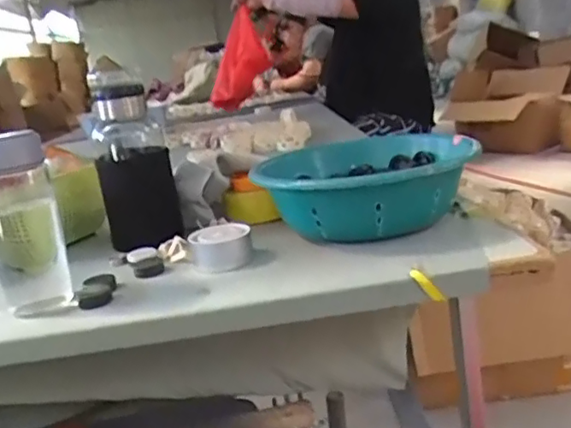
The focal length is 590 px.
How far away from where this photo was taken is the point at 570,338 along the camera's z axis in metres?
1.767

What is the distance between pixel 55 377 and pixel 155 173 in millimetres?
271

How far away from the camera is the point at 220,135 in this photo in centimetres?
170.4

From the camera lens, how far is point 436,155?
76.2 cm

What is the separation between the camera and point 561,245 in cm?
147.8

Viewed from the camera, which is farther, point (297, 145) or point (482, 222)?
point (297, 145)

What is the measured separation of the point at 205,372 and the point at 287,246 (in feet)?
0.582

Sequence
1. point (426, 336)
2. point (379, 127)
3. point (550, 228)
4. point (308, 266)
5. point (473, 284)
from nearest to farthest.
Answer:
point (473, 284) → point (308, 266) → point (426, 336) → point (550, 228) → point (379, 127)

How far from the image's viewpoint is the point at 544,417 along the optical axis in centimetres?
141.4

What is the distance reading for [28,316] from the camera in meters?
0.577

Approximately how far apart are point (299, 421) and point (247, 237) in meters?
0.207

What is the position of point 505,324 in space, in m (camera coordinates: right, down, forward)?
(0.647, 0.326, 1.726)

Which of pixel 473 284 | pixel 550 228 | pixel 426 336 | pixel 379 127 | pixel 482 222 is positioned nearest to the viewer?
pixel 473 284

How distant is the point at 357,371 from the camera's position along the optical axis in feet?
2.309

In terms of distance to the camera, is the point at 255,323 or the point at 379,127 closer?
the point at 255,323

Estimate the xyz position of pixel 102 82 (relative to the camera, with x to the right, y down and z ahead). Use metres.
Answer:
(-0.223, -0.160, 0.715)

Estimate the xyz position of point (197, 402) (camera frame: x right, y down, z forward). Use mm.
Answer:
(-105, 227, 705)

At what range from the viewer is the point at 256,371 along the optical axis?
2.281 ft

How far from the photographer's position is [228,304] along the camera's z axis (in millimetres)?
537

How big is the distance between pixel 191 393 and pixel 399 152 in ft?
1.359

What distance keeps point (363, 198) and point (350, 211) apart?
2.3 centimetres

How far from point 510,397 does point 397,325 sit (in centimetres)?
94.2
